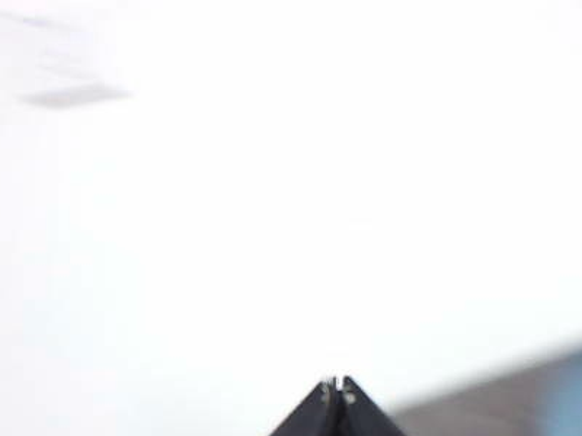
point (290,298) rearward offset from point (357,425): 0.713 m
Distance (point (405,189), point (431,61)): 0.161 m
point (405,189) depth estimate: 0.842 m
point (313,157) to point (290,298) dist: 0.176 m
